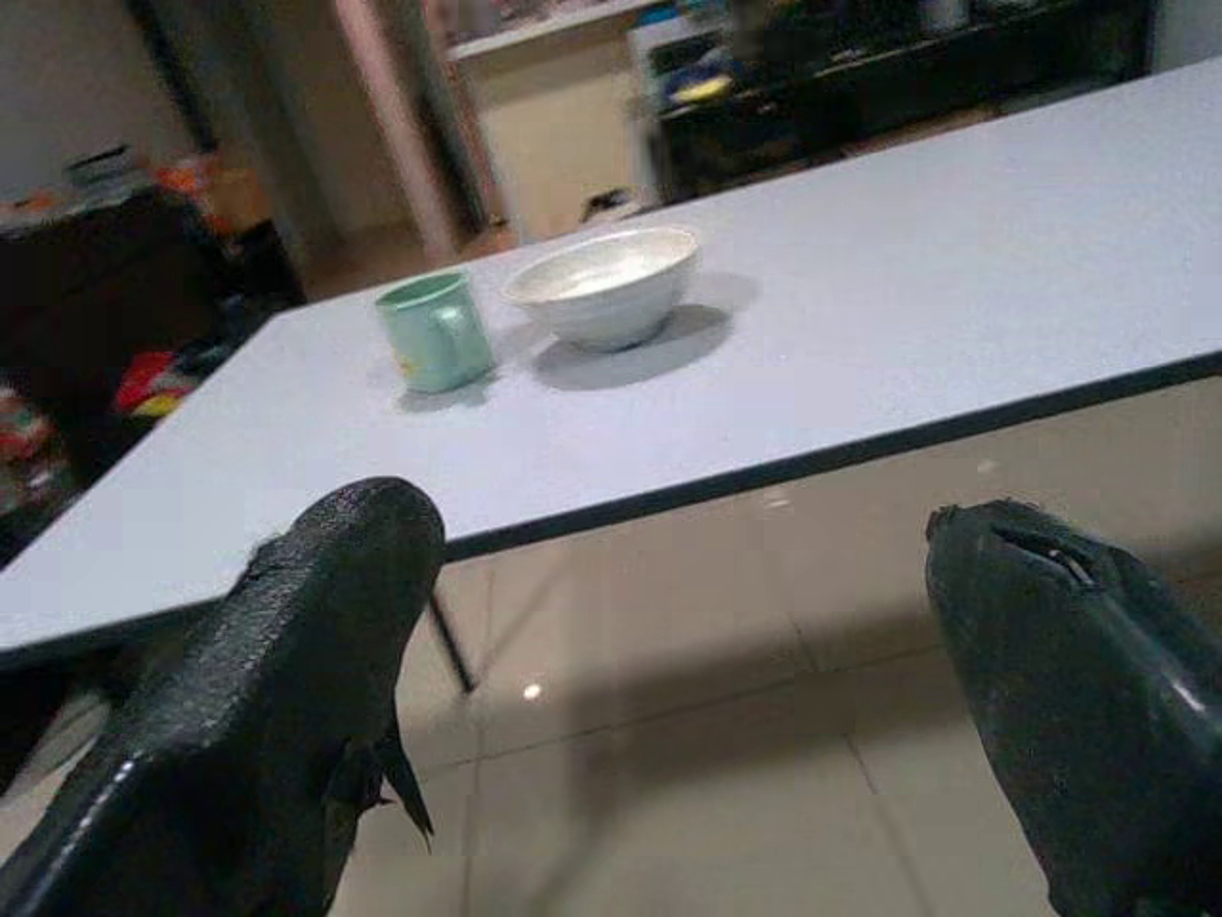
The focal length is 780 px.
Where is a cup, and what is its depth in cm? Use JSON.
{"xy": [430, 319], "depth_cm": 57.6}
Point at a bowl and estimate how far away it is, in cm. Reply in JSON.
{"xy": [604, 295], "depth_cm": 53.6}
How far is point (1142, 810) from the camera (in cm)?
6.3
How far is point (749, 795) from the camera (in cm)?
92.6
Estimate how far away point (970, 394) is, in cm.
40.5
